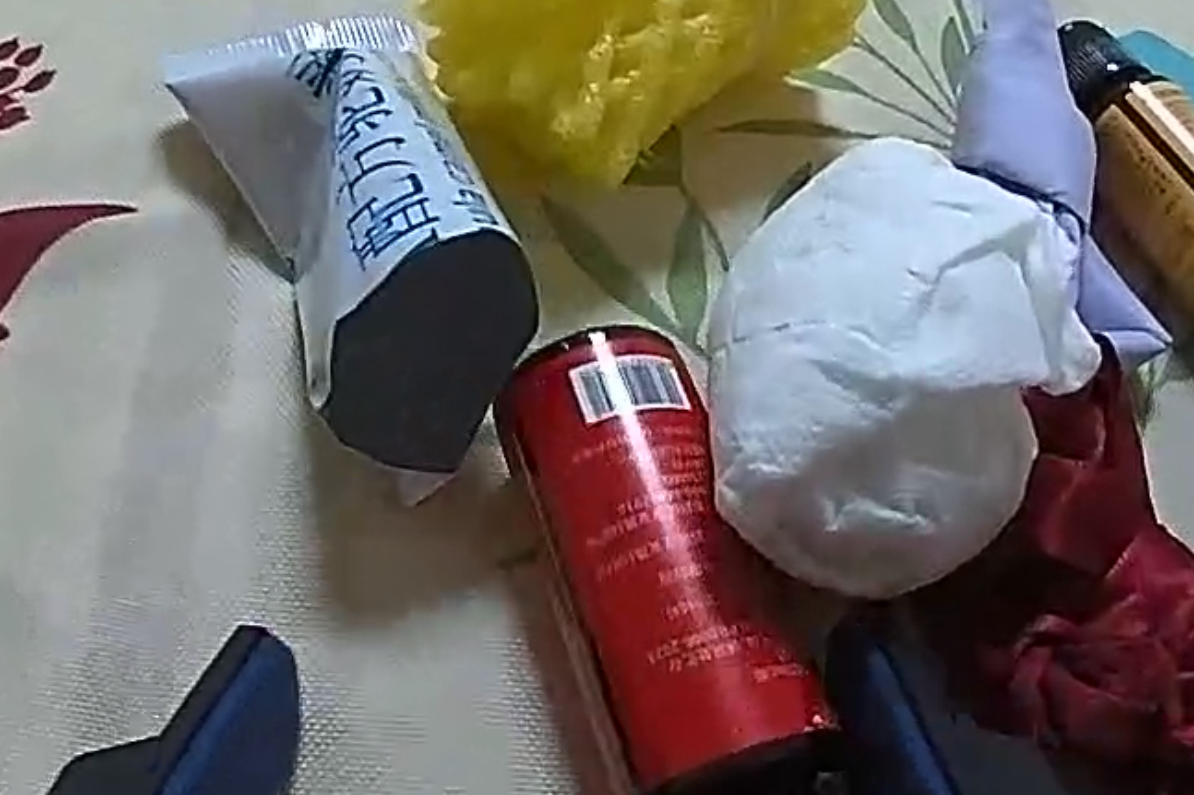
Measured horizontally, which is nearer the left border of the photo: the white paper ball or the grey-white tube? Return JSON. -> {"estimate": "the grey-white tube"}
Suppose the picture is reflected across a vertical line. Would the grey-white tube then sit to the left or right of the red bottle at x=661, y=576? Return JSON. -> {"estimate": "right"}
From the camera's view, which way should the red bottle at x=661, y=576 be slid if it is meant to get closer to the white paper ball sideways: right or left? Return JSON. -> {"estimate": "right"}
If the red satin cloth at x=1113, y=668 were knocked straight sideways toward the farther of the photo's left and right edges, which edge would it head for, right or left? Return JSON. -> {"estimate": "left"}
